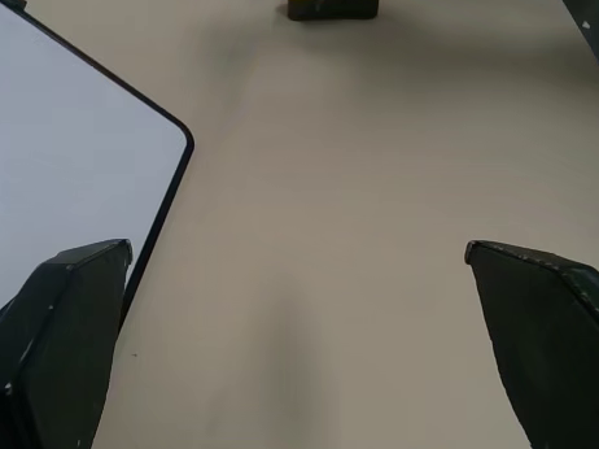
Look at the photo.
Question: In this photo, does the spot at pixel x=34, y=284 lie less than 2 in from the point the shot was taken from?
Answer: no

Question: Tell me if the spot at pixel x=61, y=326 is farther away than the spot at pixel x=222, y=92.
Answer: no

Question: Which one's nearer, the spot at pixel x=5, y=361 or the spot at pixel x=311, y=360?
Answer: the spot at pixel x=5, y=361

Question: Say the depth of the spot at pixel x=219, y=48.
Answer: 15 in

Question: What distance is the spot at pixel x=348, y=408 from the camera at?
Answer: 7 in

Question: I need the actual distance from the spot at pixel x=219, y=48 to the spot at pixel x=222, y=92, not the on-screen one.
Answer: 2 in

